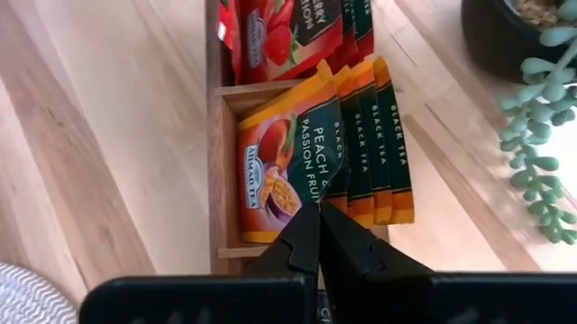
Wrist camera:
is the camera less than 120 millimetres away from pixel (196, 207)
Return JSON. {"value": false}
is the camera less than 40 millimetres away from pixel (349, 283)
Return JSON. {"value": false}
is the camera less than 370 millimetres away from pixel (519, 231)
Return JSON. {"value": true}
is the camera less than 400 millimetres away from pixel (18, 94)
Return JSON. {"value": true}
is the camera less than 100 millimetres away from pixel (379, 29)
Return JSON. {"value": false}
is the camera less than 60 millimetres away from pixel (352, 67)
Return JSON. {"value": false}
